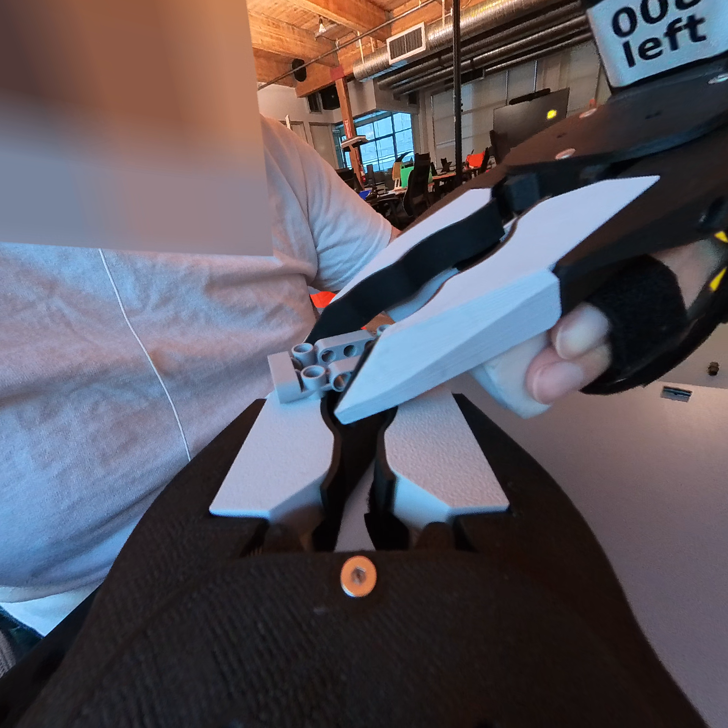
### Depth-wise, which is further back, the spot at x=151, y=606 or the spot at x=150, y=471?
The spot at x=150, y=471.

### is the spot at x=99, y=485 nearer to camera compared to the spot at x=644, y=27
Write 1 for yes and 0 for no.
0

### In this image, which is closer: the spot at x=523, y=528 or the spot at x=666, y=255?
The spot at x=523, y=528.

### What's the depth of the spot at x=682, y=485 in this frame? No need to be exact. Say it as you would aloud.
Seven inches.

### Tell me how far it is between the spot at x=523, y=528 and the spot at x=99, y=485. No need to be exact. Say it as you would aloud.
Ten inches.

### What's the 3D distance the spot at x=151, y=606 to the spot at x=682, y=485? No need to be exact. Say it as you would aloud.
Ten inches.

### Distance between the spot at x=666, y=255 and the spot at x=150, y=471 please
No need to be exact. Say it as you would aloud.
Eleven inches.

